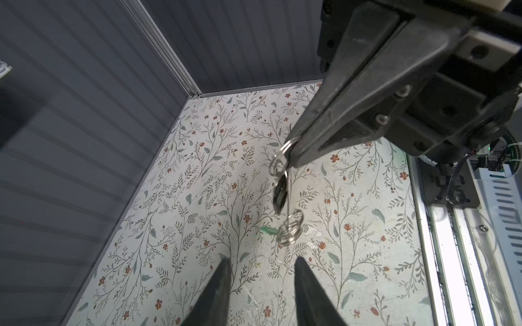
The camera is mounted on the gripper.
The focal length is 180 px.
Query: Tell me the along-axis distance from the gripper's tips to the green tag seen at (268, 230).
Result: 218 mm along the approach axis.
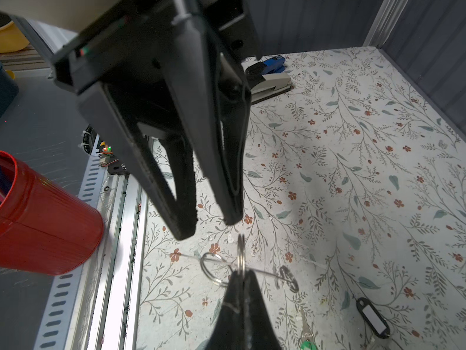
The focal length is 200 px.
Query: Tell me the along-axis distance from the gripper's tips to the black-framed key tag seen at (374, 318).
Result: 98 mm along the approach axis.
